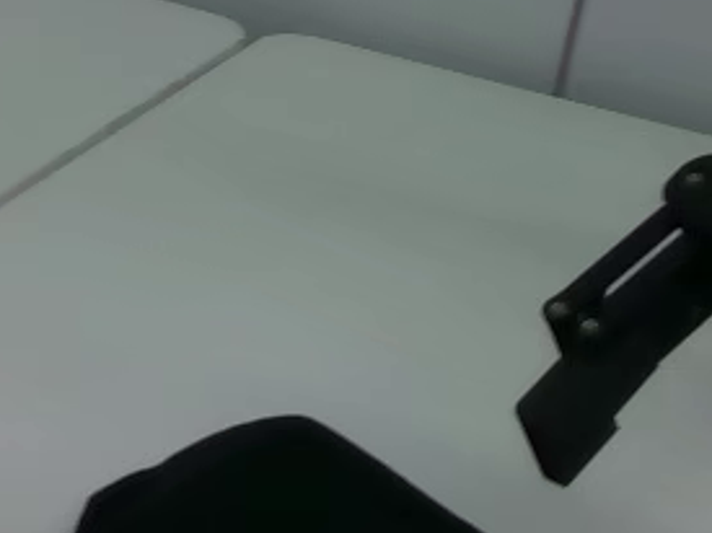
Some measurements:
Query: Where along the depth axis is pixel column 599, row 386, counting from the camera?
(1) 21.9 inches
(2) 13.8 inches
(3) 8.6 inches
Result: 2
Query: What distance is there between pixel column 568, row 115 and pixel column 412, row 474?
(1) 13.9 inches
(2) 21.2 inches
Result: 1
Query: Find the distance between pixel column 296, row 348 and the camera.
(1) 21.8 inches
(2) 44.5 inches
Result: 1
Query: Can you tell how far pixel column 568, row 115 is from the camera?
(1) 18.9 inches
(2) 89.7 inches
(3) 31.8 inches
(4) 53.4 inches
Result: 3
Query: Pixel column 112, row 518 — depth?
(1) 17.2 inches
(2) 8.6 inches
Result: 1
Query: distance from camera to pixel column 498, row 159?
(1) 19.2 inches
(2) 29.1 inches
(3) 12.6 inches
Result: 2
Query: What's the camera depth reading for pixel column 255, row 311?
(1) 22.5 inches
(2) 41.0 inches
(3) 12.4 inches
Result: 1
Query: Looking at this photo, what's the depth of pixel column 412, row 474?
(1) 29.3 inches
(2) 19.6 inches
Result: 2
